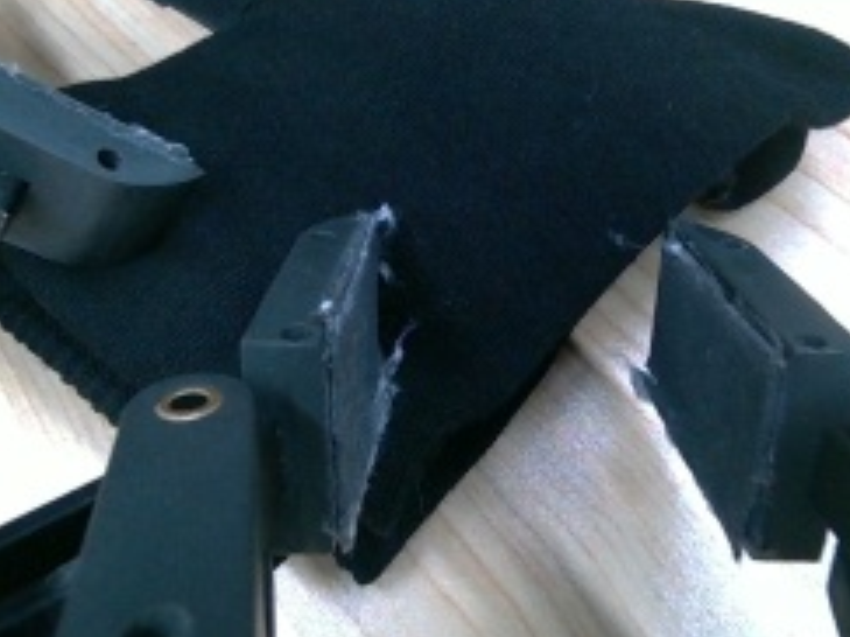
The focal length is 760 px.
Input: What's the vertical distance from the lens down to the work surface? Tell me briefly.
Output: It's 11.5 centimetres up.
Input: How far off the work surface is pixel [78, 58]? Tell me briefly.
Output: It's 0.0 centimetres up.
